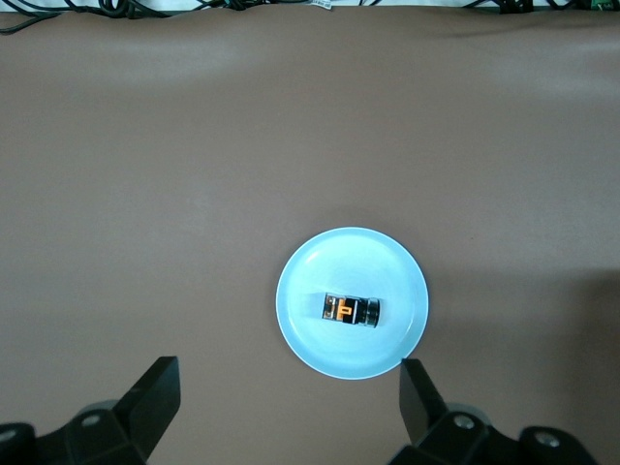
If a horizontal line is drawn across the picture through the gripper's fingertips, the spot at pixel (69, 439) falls below it.
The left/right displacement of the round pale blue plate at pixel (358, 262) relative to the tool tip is 0.068 m right.
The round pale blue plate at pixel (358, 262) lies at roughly 0.475 m from the camera.
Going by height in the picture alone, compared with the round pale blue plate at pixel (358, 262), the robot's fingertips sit lower.
